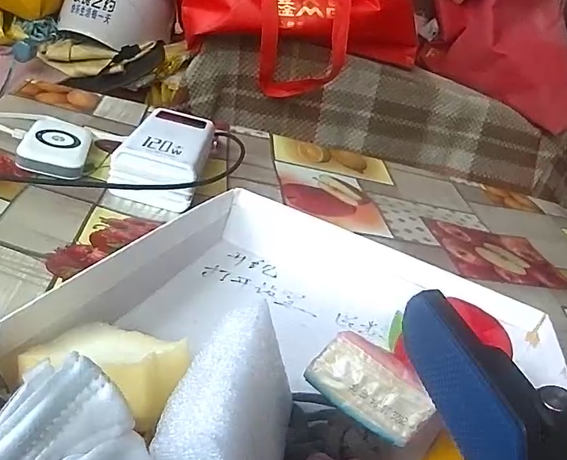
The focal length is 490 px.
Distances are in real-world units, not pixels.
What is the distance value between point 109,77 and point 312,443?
2.208ft

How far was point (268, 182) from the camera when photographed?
494 mm

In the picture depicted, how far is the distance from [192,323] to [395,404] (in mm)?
128

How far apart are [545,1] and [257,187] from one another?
653 millimetres

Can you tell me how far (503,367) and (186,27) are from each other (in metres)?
0.69

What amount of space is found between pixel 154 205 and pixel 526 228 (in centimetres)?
48.0

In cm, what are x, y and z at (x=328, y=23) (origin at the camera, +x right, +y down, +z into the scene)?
(7.1, -29.0, 65.2)

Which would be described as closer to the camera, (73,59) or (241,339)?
(241,339)

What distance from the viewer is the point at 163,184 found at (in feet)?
1.19

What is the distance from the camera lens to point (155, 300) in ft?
0.88

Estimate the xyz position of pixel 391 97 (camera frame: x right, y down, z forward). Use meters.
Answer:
(0.174, -0.204, 0.741)

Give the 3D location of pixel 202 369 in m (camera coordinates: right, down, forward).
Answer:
(-0.023, 0.042, 0.140)

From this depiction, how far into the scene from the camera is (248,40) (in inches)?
26.76

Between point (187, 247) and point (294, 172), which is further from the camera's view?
point (294, 172)

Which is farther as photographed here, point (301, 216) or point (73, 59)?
point (73, 59)

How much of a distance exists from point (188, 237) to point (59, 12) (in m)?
0.67

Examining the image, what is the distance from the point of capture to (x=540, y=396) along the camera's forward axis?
3.01 inches

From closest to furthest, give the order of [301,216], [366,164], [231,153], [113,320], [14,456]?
[14,456] < [113,320] < [301,216] < [231,153] < [366,164]

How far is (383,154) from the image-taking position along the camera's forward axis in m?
0.78

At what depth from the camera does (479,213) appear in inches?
23.30

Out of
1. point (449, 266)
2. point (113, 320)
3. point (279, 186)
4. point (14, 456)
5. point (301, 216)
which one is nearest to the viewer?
point (14, 456)

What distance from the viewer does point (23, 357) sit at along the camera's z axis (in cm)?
16.4

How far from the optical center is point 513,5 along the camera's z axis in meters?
0.69
